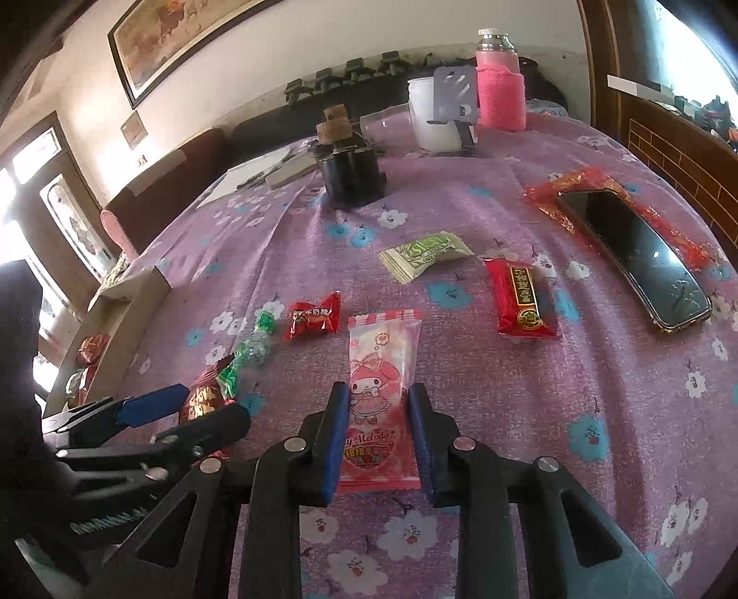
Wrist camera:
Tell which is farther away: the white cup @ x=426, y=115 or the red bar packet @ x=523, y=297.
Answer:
the white cup
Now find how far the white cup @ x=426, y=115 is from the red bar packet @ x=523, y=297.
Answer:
about 11 inches
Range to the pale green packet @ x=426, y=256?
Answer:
about 7 inches
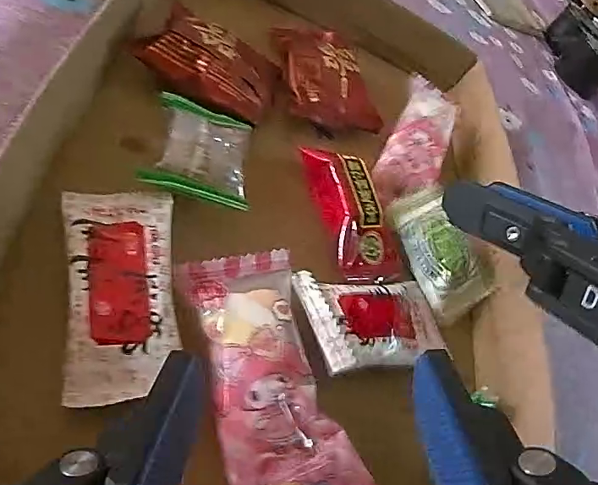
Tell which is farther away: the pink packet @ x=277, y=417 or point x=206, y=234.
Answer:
point x=206, y=234
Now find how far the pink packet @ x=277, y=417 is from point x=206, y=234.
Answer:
about 3 inches
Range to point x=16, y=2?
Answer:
about 8 inches
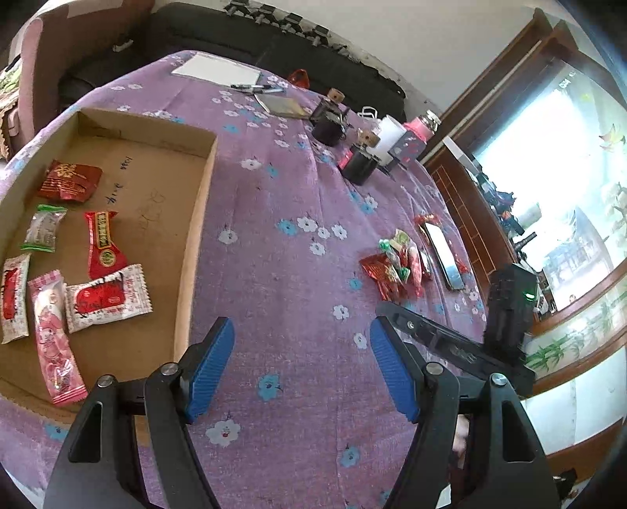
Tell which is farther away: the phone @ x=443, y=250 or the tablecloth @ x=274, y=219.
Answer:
the phone
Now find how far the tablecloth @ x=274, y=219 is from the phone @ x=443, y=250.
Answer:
about 15 inches
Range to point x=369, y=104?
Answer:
about 51 inches
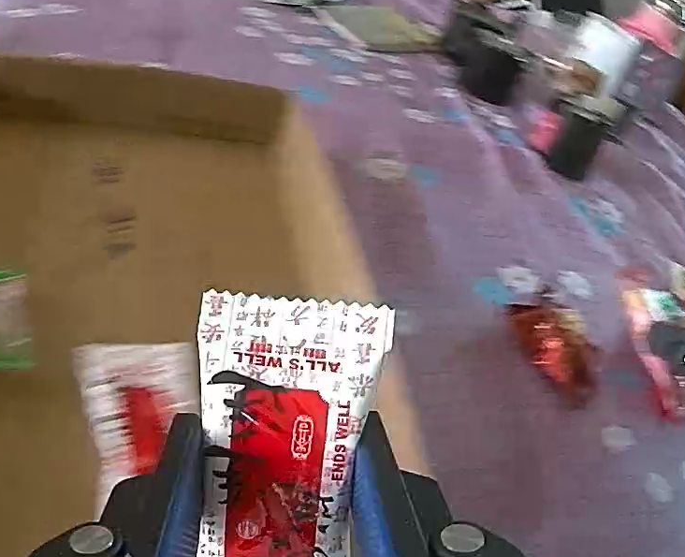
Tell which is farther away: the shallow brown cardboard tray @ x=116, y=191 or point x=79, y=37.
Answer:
point x=79, y=37
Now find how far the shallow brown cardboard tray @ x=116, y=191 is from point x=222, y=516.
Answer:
about 8 inches
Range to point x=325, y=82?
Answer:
about 17 inches
